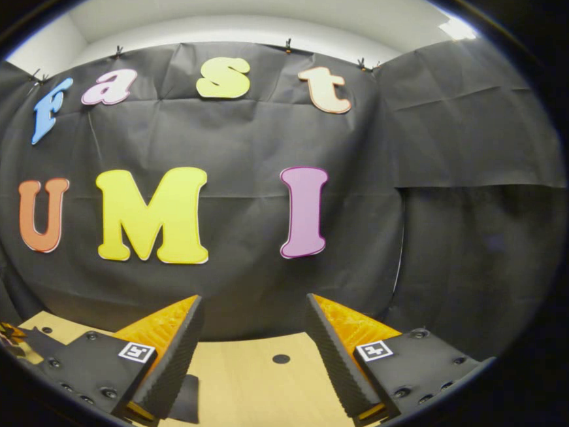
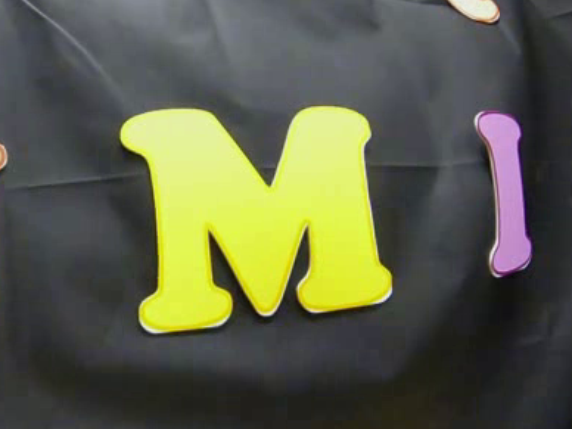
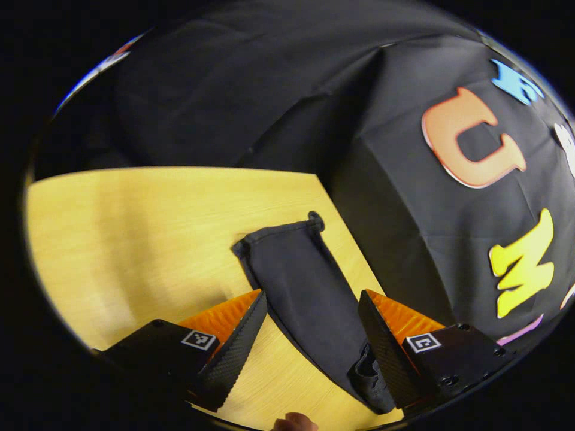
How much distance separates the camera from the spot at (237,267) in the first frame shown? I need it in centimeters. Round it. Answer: 68
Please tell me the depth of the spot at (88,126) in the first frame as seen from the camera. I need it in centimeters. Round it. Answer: 47
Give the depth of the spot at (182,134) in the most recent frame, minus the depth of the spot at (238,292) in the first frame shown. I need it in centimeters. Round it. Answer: -14
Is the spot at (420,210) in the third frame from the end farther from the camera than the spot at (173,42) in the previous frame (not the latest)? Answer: yes
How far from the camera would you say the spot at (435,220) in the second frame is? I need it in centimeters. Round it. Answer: 76
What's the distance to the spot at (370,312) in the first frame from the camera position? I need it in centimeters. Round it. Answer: 92
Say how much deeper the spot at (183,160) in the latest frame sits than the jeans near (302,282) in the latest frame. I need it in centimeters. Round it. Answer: 32
